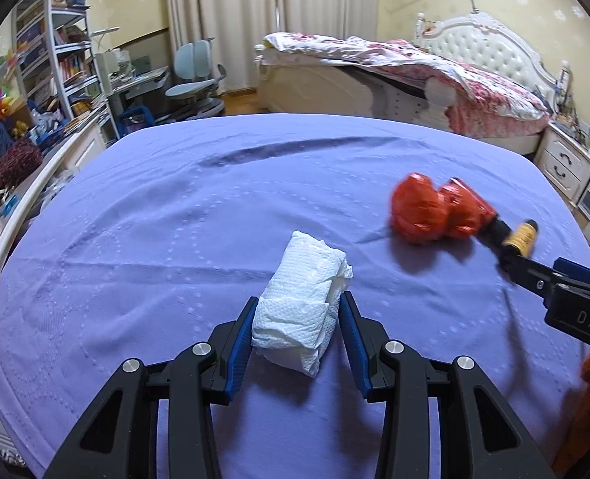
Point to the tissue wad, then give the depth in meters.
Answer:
[302, 305], 0.095 meters

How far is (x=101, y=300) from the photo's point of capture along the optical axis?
0.441 ft

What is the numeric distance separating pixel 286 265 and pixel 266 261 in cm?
4.8

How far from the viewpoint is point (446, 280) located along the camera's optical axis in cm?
13.8

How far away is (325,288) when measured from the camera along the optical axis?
0.10 metres

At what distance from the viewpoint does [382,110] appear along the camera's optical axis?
786 mm

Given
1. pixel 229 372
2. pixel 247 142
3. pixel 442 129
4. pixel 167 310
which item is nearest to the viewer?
pixel 229 372

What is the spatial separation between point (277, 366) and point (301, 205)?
12.0cm

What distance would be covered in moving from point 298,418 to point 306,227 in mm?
123

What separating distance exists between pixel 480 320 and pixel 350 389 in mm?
93

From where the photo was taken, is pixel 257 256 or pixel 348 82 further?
pixel 348 82

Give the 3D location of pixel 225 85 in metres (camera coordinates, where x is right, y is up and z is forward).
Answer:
(-0.781, 1.720, 2.268)

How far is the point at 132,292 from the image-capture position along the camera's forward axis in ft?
0.46

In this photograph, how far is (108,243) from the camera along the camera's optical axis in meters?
0.17

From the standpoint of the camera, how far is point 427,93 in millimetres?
521

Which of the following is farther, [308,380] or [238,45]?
[238,45]

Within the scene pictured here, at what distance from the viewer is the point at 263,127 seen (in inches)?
11.82

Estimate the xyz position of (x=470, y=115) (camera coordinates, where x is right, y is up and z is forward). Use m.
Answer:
(0.613, 0.438, 0.616)
